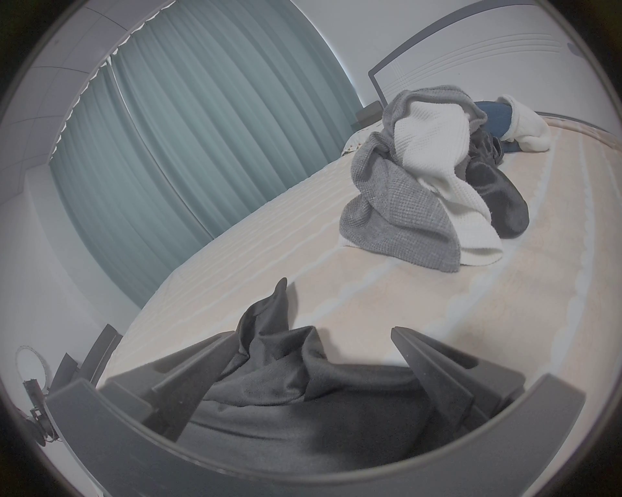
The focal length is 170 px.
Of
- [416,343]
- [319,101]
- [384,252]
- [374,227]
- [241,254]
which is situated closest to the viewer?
[416,343]

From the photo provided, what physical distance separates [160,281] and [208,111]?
1.74 m

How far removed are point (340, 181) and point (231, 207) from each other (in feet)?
3.59

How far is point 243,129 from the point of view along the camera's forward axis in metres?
1.06

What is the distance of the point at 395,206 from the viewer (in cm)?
13.7

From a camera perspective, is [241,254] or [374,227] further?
[241,254]

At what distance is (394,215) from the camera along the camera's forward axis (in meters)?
0.14

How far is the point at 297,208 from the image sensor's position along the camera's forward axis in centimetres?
48.8

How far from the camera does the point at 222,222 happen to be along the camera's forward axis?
132.5 cm

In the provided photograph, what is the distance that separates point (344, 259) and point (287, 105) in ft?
4.64

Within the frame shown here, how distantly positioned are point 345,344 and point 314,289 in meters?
0.08

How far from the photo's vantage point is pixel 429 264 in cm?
12.3

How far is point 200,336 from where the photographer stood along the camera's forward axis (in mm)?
226

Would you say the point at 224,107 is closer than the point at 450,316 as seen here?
No

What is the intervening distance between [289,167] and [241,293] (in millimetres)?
1220

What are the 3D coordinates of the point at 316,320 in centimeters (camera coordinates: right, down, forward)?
(0.5, 6.7, 14.8)

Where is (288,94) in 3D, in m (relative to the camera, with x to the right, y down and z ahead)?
(-0.173, -1.188, 1.006)

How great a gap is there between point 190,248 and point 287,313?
1.62 metres

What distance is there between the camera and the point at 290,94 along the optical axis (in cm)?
101.6

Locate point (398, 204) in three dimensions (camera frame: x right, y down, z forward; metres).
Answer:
(0.077, -0.039, 0.134)

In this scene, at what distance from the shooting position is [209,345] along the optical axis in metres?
0.07

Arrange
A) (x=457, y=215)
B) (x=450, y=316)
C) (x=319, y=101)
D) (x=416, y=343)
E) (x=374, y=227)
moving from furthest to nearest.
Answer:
(x=319, y=101), (x=374, y=227), (x=457, y=215), (x=450, y=316), (x=416, y=343)

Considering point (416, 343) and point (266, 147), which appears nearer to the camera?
point (416, 343)
